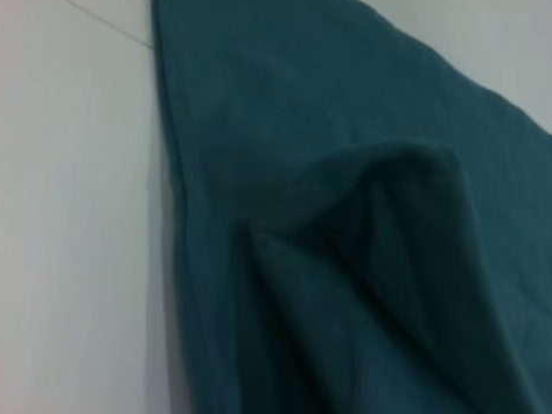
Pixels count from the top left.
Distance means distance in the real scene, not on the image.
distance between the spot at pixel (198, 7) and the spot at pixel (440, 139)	7.5 inches
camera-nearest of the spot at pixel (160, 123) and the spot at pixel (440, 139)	The spot at pixel (160, 123)
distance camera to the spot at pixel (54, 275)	8.3 inches
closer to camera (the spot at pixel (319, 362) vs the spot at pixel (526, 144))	The spot at pixel (319, 362)
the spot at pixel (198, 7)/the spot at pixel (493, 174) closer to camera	The spot at pixel (198, 7)
